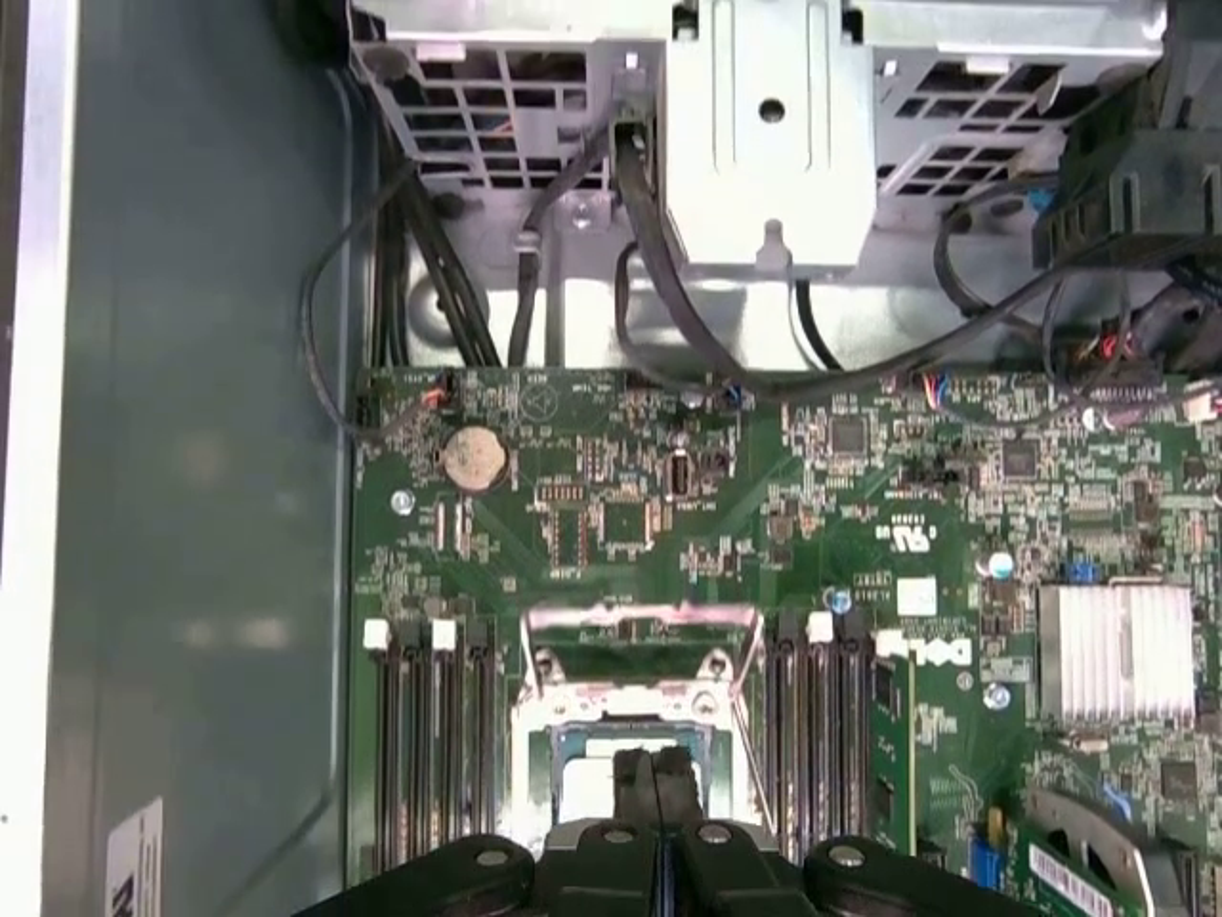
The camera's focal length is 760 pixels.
The estimated width of the small finned heatsink @ (1117, 648) is 48mm.
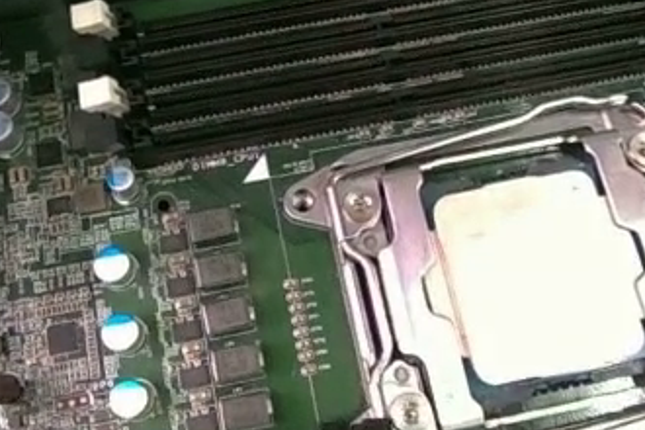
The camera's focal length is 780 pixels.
The estimated width of the cpu @ (536, 270) is 45mm.
